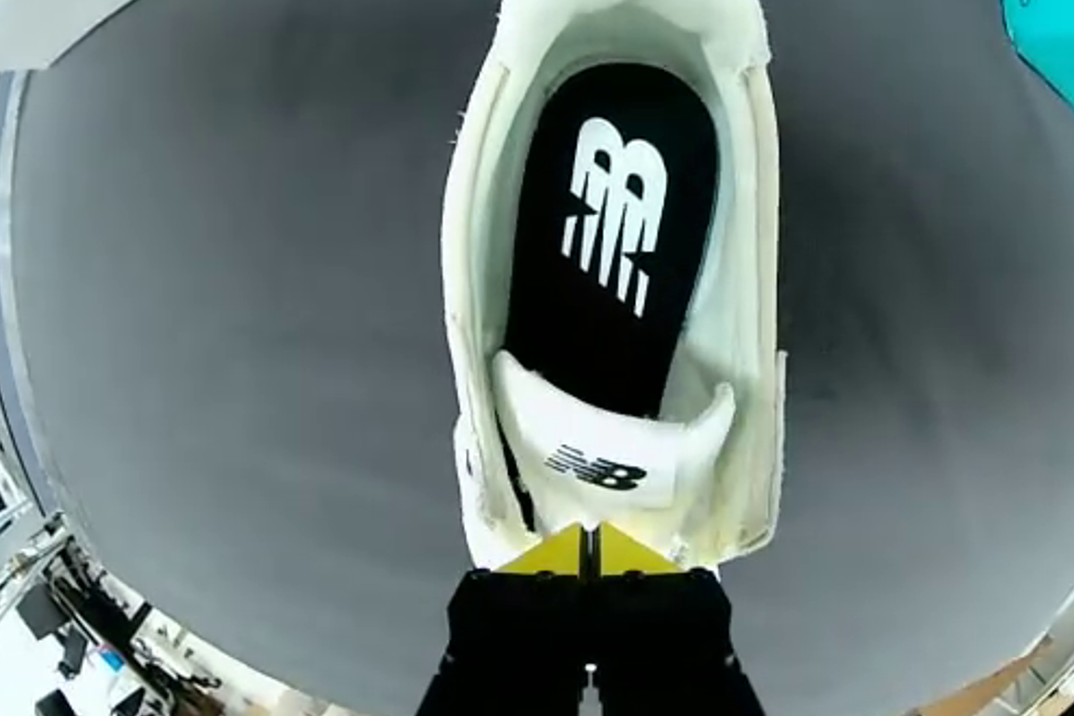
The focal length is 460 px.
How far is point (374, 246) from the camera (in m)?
0.176
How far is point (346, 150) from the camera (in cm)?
16.1
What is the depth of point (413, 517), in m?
0.226
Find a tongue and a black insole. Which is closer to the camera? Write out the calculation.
Tongue: at (595, 465), depth ≈ 9.2 cm
Black insole: at (615, 209), depth ≈ 13.3 cm
Comparison: 9.2 < 13.3
Answer: tongue
